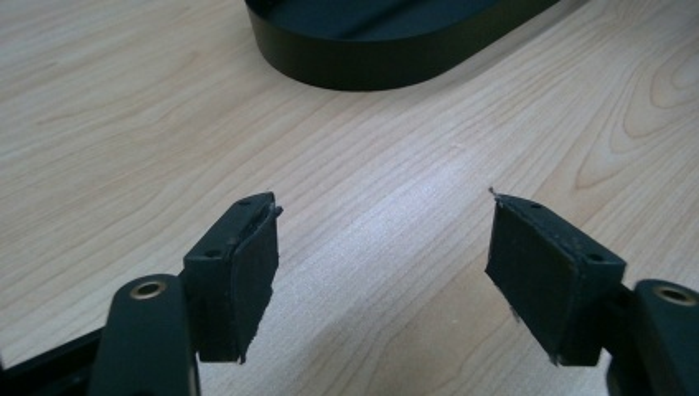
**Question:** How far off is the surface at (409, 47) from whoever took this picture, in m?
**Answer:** Roughly 0.186 m.

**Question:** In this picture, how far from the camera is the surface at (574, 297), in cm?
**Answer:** Its depth is about 6.8 cm.

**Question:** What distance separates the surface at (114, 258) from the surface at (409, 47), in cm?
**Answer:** Approximately 17.0 cm.

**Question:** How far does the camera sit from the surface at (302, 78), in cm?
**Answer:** I'd estimate 20.5 cm.

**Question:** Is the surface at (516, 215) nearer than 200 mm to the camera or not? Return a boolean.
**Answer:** true

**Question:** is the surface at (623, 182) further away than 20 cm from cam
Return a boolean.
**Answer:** false

